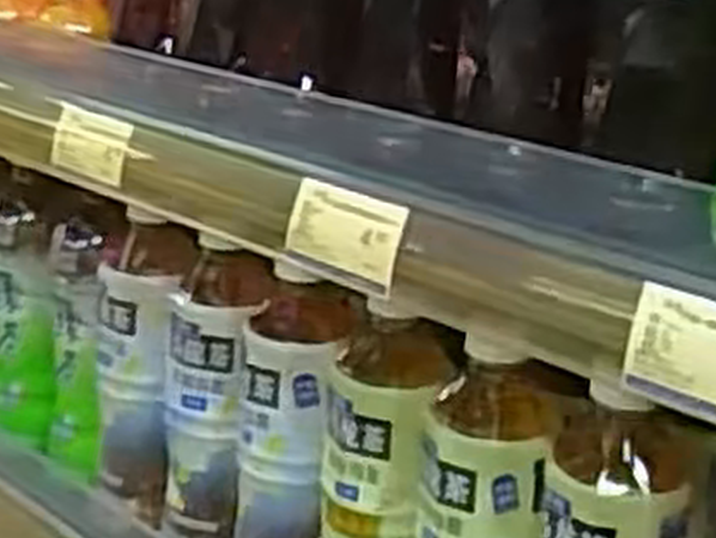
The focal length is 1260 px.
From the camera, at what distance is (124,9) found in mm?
737

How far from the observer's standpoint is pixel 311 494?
0.67 metres

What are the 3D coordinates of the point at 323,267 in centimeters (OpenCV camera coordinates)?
(-1.5, -0.1, 56.6)

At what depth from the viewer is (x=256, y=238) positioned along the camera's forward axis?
602 millimetres

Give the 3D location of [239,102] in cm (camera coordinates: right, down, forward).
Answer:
(-5.9, -8.3, 62.3)

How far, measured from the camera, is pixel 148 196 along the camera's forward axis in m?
0.66

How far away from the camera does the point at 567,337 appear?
0.49 m

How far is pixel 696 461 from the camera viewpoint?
58.7 cm

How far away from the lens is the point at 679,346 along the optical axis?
448mm

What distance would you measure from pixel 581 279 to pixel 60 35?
1.237ft

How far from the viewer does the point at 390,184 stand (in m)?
0.56

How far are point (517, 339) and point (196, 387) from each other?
25.8cm

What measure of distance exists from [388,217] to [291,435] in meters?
0.16

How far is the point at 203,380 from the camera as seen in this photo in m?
0.70

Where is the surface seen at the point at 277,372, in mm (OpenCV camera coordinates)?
(-41, 52, 653)
